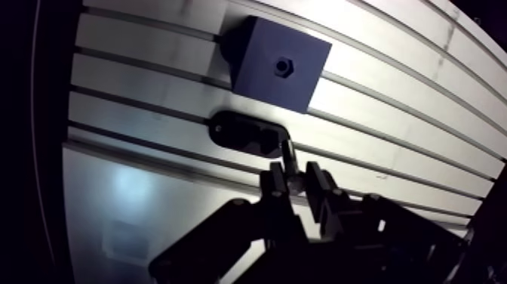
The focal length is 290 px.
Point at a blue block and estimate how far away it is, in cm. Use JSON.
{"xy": [260, 45], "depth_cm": 24.6}
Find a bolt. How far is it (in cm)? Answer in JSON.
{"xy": [287, 153], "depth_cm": 19.7}
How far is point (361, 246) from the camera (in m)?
0.090
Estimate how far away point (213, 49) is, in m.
0.312
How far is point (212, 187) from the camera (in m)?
0.381
